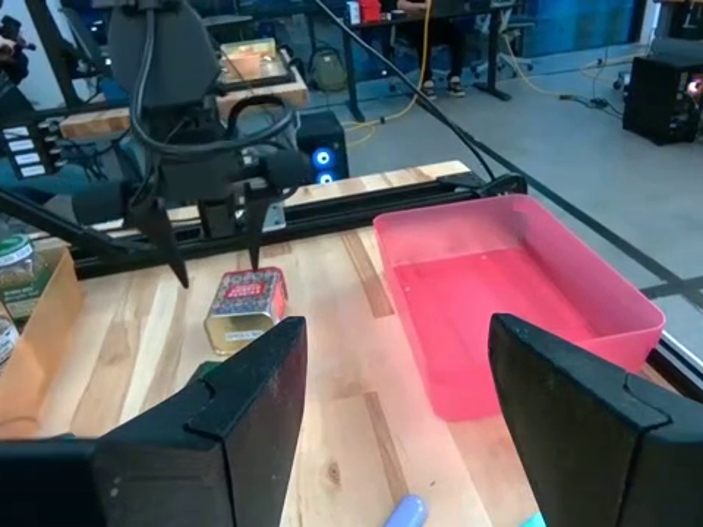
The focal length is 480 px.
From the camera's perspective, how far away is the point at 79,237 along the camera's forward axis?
0.610 m

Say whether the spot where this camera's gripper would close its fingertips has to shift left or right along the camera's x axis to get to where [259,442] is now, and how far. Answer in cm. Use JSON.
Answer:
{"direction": "left", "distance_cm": 2.7}

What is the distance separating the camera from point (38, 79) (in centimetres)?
158.2

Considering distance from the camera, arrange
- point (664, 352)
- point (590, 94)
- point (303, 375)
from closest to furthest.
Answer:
point (303, 375), point (664, 352), point (590, 94)

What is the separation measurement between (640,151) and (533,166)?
683mm

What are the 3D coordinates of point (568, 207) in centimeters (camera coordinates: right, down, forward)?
(105.5, -27.4, 227.6)

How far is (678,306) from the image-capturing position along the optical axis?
1599 mm

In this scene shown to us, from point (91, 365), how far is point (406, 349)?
31.9 cm

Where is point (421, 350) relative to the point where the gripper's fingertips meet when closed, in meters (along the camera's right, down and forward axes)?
(0.046, 0.056, 0.300)

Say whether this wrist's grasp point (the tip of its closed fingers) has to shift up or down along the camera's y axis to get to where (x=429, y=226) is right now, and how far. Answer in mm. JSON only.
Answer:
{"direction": "up", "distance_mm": 64}

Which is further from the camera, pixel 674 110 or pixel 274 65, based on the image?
pixel 674 110

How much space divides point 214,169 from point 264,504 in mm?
301

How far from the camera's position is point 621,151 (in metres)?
2.826

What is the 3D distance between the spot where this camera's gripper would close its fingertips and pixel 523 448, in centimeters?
3.2

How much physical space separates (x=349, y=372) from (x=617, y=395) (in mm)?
388

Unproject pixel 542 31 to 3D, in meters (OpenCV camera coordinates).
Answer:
(1.754, -2.132, 4.301)

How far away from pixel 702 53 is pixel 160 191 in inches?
138.86

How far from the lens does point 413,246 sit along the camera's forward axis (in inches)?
23.18

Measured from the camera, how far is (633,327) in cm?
40.4

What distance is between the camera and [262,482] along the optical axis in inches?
2.93

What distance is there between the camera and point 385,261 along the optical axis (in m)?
0.538

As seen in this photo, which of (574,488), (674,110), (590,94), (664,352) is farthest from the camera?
(590,94)

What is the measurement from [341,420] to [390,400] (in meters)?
0.046

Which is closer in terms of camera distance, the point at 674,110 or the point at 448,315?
the point at 448,315

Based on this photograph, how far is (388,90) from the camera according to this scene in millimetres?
4299

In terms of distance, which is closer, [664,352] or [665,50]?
[664,352]

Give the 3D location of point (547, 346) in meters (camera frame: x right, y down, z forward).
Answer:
(0.037, 0.016, 0.090)
